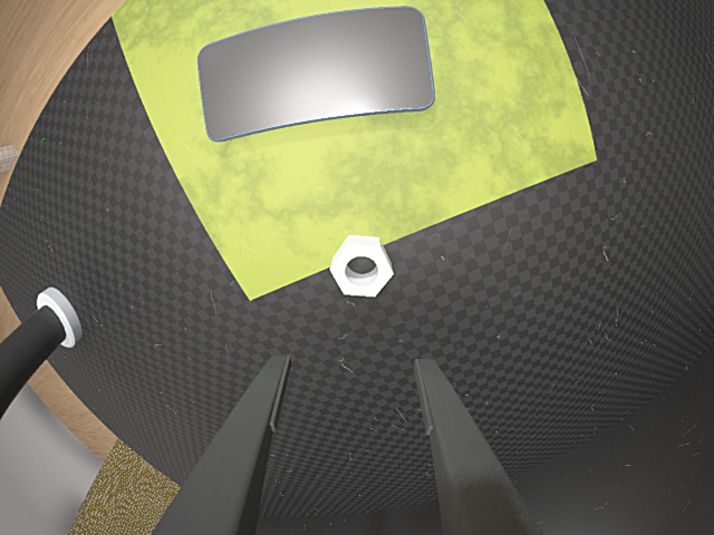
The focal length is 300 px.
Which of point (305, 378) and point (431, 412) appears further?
point (305, 378)

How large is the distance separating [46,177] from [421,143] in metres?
0.397

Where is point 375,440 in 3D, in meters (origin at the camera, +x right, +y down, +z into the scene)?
(0.023, 0.220, 0.334)

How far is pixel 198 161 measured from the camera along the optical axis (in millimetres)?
195

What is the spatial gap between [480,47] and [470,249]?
0.154m

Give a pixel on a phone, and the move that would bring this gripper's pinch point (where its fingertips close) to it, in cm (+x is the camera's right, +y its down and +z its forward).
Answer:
(316, 71), offset (-2.4, -16.7, 4.1)

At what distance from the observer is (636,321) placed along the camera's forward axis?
0.253 metres

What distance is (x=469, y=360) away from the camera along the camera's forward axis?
271 millimetres

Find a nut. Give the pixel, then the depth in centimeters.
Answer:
[357, 280], 22.2 centimeters

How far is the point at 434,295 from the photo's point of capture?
0.241 m

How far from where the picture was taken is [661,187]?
18.4 centimetres

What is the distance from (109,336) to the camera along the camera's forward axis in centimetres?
28.1

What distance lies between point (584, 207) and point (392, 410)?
0.283 m

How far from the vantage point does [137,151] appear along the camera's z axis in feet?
0.625

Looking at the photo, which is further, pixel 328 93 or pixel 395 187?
pixel 395 187

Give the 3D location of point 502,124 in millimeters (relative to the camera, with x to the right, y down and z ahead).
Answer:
(104, -103, 179)

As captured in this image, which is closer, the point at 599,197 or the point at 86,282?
the point at 599,197

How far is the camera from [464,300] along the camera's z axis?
24.2 centimetres

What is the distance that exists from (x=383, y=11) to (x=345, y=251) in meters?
0.168
